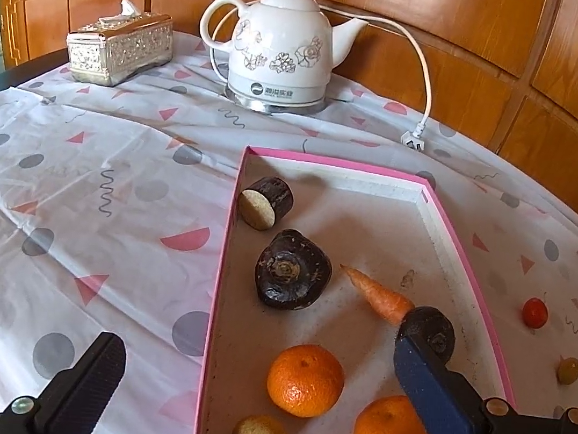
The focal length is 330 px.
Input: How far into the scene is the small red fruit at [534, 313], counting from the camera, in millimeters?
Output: The camera sees the small red fruit at [534, 313] at a depth of 222 millimeters.
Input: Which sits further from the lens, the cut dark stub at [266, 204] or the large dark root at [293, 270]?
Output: As for the large dark root at [293, 270] and the cut dark stub at [266, 204], the farther away is the cut dark stub.
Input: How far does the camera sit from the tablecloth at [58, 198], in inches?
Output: The distance between the lens and the tablecloth at [58, 198] is 10.3 inches.
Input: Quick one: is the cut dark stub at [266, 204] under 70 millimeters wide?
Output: yes
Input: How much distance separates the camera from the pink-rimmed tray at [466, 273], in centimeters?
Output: The camera is separated from the pink-rimmed tray at [466, 273] by 22.2 centimeters.
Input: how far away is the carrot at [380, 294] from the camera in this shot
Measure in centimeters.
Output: The depth of the carrot at [380, 294] is 20.5 centimeters.
